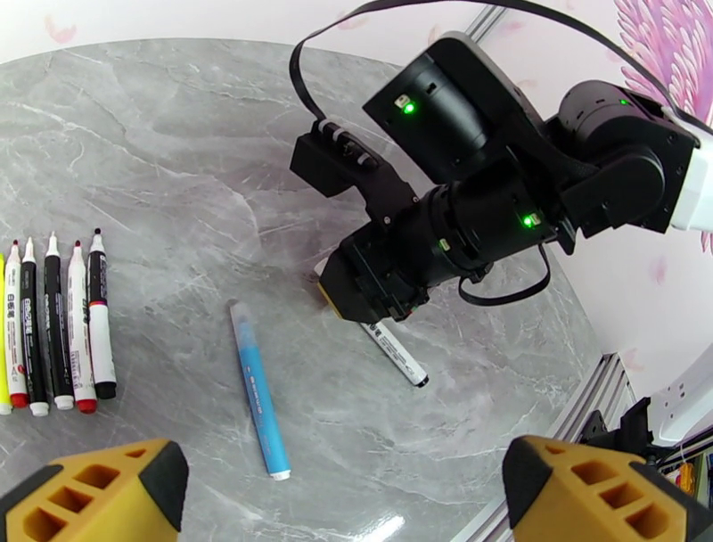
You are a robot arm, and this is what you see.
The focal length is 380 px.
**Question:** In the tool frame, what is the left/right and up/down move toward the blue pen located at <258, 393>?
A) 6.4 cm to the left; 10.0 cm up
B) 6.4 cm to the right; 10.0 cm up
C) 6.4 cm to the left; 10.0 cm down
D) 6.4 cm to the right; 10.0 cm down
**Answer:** C)

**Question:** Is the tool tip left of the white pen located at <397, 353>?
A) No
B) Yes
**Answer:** B)

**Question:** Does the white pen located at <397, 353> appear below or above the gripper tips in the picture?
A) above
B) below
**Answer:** A)

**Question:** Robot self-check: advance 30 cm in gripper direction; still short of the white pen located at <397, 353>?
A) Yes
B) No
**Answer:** B)

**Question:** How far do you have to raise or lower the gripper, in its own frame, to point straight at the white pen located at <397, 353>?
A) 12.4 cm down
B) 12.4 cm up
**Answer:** A)

